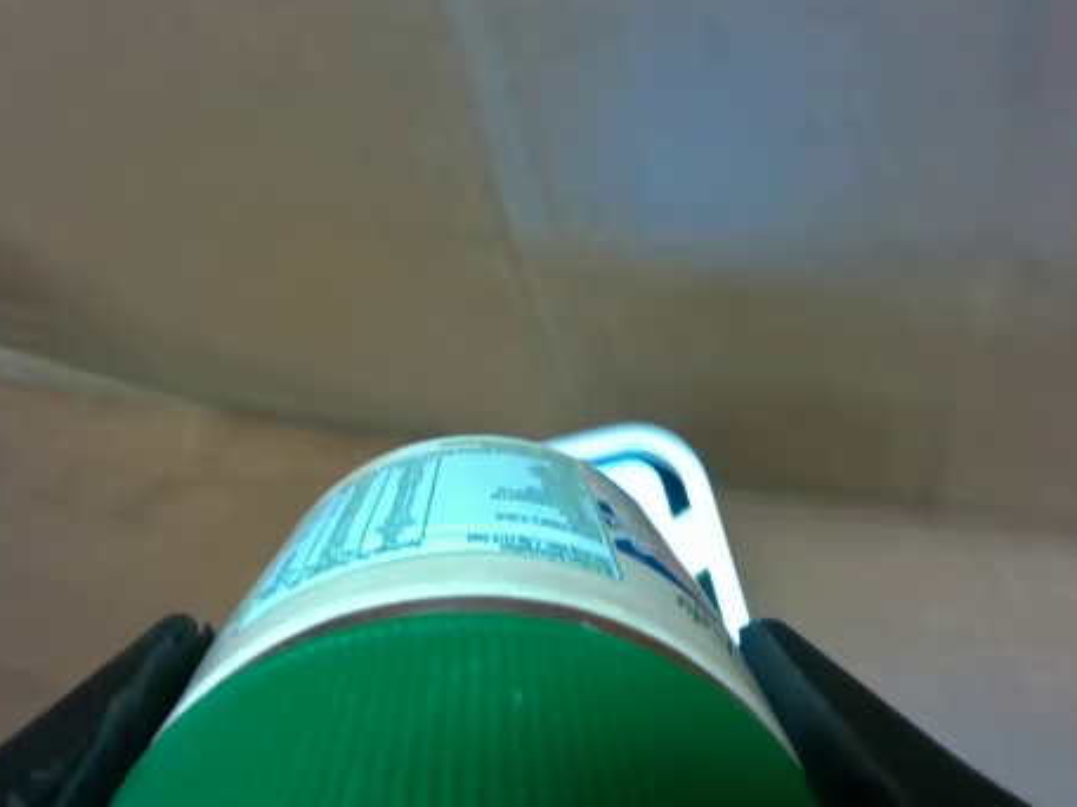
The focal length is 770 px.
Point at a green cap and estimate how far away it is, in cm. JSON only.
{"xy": [442, 709], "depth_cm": 5.9}
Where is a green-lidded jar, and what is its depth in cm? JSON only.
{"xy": [473, 654], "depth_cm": 6.3}
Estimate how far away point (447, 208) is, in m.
0.265
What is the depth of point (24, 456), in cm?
48.7
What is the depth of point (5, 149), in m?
0.353
